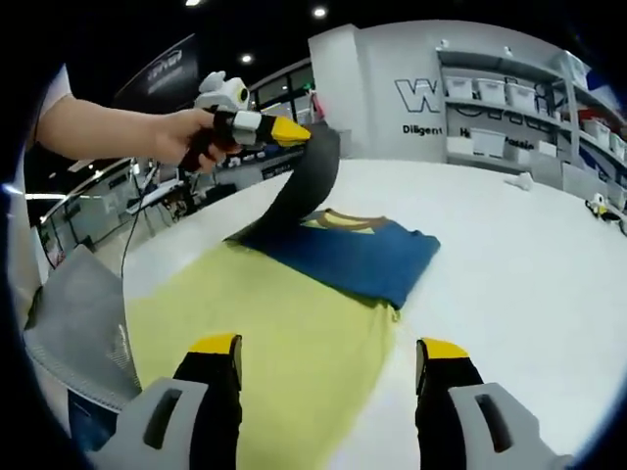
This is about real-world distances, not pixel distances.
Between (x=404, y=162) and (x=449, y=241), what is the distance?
784 millimetres

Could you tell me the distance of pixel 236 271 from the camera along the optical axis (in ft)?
0.968

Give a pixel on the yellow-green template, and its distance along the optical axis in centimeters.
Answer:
(275, 362), 16.1 centimeters

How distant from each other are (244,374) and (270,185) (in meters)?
0.763

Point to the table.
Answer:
(509,254)

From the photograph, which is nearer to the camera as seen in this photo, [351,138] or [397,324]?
[397,324]

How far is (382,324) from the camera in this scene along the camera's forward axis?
17.8 centimetres

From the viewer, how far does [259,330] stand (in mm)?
196

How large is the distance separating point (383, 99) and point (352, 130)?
62.9 cm

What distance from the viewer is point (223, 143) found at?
0.234 metres

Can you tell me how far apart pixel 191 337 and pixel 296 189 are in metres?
0.230

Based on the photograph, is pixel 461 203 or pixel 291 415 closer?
pixel 291 415

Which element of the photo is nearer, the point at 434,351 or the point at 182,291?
the point at 434,351

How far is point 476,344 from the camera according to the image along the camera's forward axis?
0.136 metres

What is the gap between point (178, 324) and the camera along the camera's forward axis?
206mm

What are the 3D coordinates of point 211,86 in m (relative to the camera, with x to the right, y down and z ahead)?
(-0.164, -0.228, 0.198)

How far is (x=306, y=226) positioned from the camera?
39.0cm

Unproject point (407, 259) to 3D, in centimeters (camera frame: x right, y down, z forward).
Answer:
(10.3, 1.9, 24.8)

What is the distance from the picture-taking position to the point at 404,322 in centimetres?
17.9

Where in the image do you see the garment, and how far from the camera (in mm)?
(359, 250), 292 mm
